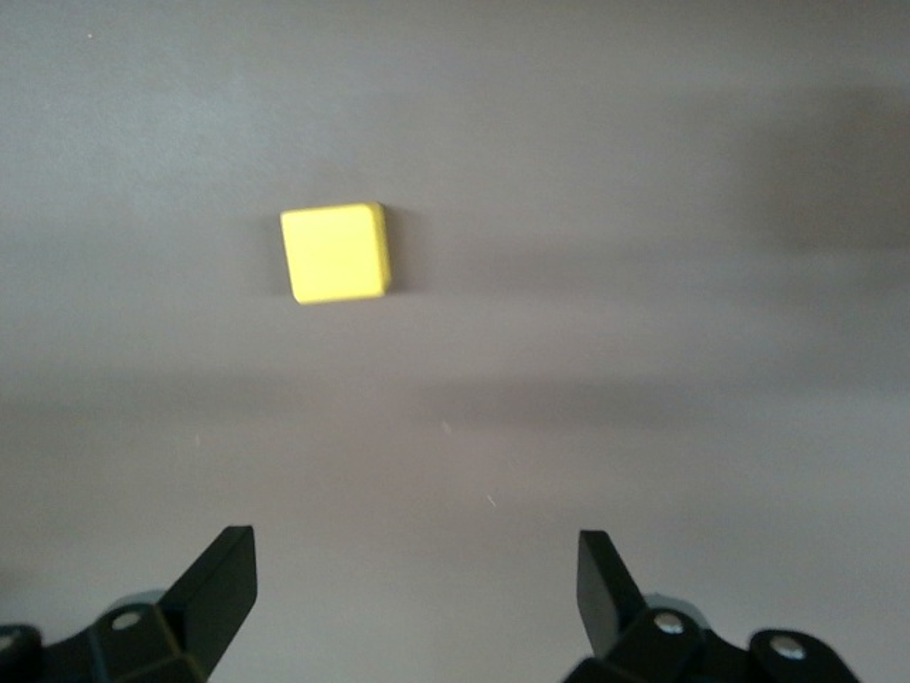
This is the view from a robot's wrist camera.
The width of the yellow block is 2 inches.
Relative to the camera, the yellow block sits at a depth of 11 inches.
